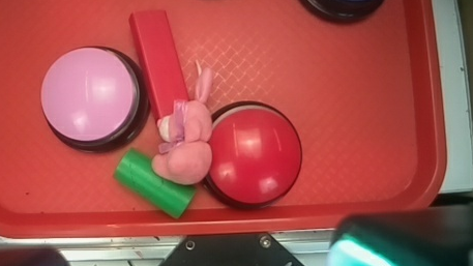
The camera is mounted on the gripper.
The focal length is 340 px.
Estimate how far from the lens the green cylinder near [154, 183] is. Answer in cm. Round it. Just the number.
25
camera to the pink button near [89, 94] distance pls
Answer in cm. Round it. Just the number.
25
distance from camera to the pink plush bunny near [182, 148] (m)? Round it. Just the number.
0.23
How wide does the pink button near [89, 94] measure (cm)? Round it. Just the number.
8
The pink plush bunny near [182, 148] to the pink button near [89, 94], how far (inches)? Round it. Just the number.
3
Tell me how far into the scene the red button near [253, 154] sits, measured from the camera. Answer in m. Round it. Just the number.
0.25
